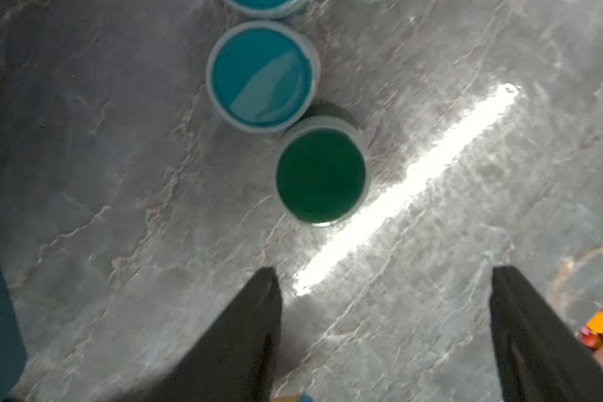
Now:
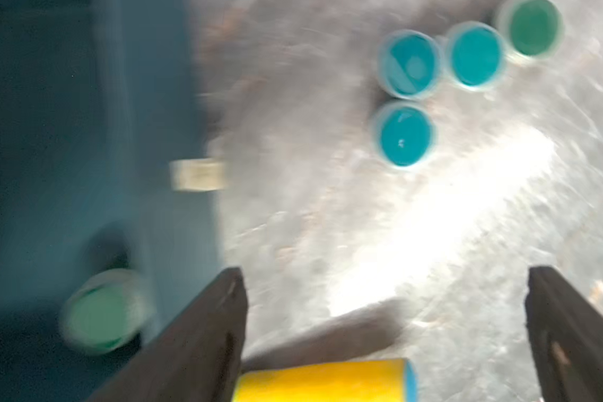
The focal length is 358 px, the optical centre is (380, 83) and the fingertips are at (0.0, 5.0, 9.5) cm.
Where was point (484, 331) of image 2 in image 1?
[420, 336]
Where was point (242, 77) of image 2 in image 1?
[7, 1]
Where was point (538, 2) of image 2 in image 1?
out of view
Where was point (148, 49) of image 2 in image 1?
out of view
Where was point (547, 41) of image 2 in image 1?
out of view
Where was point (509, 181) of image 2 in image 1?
[446, 137]
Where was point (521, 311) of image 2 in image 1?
[472, 308]
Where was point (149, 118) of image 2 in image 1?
out of view
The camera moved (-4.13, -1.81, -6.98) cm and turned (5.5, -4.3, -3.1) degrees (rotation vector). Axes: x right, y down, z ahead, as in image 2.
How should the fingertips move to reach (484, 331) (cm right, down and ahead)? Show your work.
Match in image 1: (420, 336)
Lens distortion: small
Without the rotation = (420, 336) rotated by (-5.5, 4.3, 3.1) degrees = (436, 397)
Parallax in y = 397 - 331 = 66 px
Pixels from centre = 397 - 83 = 314 px
Depth = (focal length × move down - pixels from centre × move ahead) / parallax = (358 × (-1.81) - 314 × (-6.98)) / 66 = (-647.98 - (-2191.72)) / 66 = 1543.74 / 66 = 23.4 cm
Right of the camera ≈ 6.8 cm
Down from the camera ≈ 15.2 cm
Offset = (right, down, depth) - fingertips = (6.8, 15.2, 23.4) - (0.0, 5.0, 9.5) = (6.8, 10.2, 13.9) cm
Between the fingers? no
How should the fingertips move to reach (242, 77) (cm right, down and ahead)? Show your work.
Match in image 1: (7, 1)
Lens distortion: small
Without the rotation = (7, 1) rotated by (-5.5, 4.3, 3.1) degrees = (69, 23)
Parallax in x = 69 - 242 = -173 px
Pixels from centre = 69 - 380 = -311 px
Depth = (focal length × move right - pixels from centre × move ahead) / parallax = (358 × (-4.13) - (-311) × (-6.98)) / (-173) = (-1478.54 - 2170.78) / (-173) = -3649.32 / (-173) = 21.1 cm
Right of the camera = (x - centre x) × depth / focal length = (242 - 380) × 21.1 / 358 = -8.1 cm
Down from the camera = (y - centre y) × depth / focal length = (77 - 83) × 21.1 / 358 = -0.4 cm
Offset = (right, down, depth) - fingertips = (-8.1, -0.4, 21.1) - (0.0, 5.0, 9.5) = (-8.1, -5.4, 11.6) cm
Between the fingers? no
